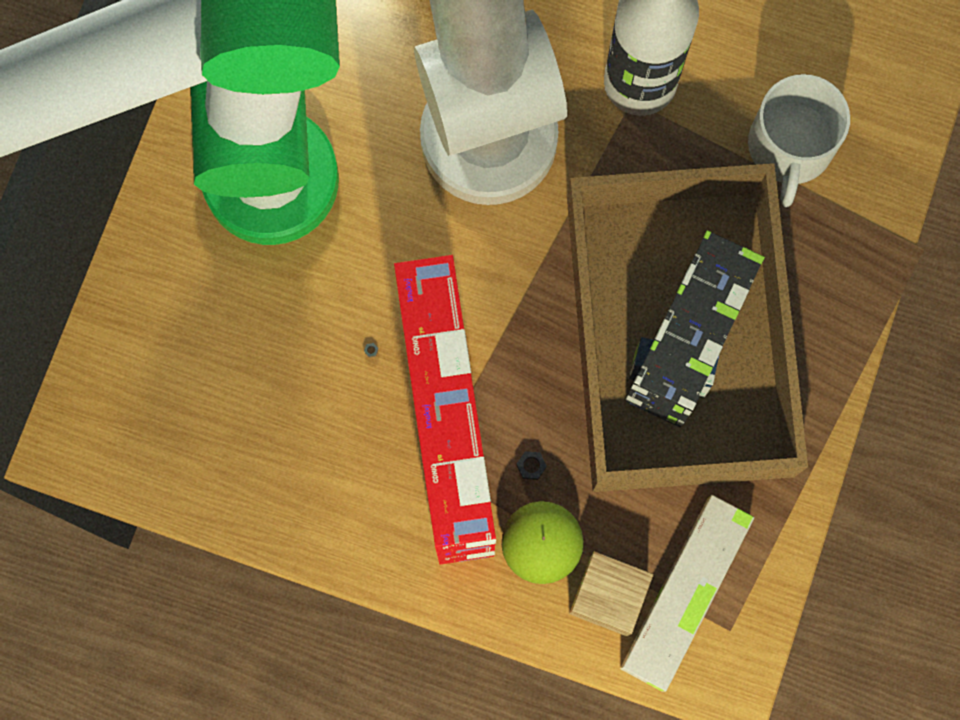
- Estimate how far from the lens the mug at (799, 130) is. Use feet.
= 6.0
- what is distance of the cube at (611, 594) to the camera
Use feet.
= 5.5
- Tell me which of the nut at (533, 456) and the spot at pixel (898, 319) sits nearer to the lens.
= nut at (533, 456)
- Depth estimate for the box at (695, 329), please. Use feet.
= 5.5
